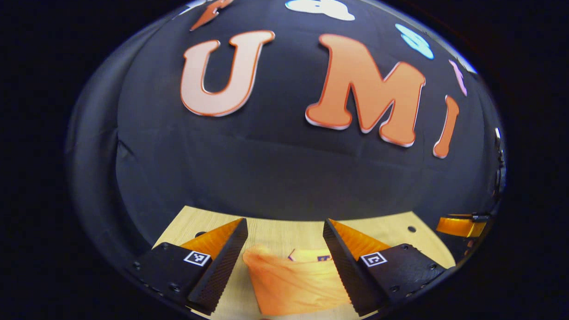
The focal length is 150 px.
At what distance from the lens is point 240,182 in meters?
0.428

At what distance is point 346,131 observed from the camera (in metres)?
0.368

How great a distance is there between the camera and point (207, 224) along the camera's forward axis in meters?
0.435

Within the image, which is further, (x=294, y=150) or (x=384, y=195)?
(x=384, y=195)

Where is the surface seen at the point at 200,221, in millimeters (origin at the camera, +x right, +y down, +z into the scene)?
(-309, 256, 436)

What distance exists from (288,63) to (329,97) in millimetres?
143

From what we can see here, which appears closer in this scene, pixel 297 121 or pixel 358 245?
pixel 358 245

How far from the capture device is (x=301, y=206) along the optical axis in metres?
0.463

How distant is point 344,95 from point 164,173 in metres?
0.641

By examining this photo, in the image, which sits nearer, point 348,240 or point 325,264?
point 348,240

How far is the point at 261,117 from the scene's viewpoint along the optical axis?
1.165ft

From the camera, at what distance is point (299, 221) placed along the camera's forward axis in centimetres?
50.9

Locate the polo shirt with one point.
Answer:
[289,282]

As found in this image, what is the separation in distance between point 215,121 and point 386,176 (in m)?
0.573

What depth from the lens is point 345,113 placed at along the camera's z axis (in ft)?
1.127

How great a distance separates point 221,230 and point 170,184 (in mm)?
486

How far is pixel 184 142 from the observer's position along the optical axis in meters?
0.375

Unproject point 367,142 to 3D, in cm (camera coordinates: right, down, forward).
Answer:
(24.1, -5.8, 37.9)
